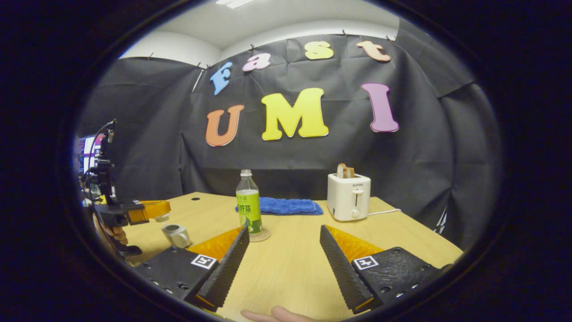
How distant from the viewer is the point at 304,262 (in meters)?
0.239

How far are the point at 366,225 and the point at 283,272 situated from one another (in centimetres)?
31.0

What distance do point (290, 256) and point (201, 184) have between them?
950mm

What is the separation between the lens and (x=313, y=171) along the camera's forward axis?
0.687 m

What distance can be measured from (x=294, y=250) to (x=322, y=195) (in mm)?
429

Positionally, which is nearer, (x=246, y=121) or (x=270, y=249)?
(x=270, y=249)

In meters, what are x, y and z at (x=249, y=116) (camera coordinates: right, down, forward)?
(-0.240, -0.347, 0.837)

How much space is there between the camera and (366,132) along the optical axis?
0.582 meters

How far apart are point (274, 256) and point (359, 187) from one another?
32.7cm

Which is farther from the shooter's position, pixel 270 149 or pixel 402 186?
pixel 270 149

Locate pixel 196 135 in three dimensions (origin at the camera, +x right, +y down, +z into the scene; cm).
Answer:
(-72.4, -26.2, 96.1)

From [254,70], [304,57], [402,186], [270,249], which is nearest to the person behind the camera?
[270,249]

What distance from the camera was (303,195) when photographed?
0.724m

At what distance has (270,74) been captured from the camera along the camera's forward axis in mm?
802

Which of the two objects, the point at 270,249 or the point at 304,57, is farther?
the point at 304,57

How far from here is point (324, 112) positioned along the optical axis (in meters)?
0.665

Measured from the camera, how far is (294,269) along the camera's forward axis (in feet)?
0.711

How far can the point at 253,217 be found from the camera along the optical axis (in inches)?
13.92

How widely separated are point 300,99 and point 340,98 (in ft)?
0.708

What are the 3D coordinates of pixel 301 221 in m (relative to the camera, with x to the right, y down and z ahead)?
(0.050, 0.226, 0.474)

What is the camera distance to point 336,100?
0.640 meters

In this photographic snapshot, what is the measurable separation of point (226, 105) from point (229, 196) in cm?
73.7

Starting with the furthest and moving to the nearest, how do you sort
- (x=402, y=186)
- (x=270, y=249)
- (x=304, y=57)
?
(x=304, y=57)
(x=402, y=186)
(x=270, y=249)
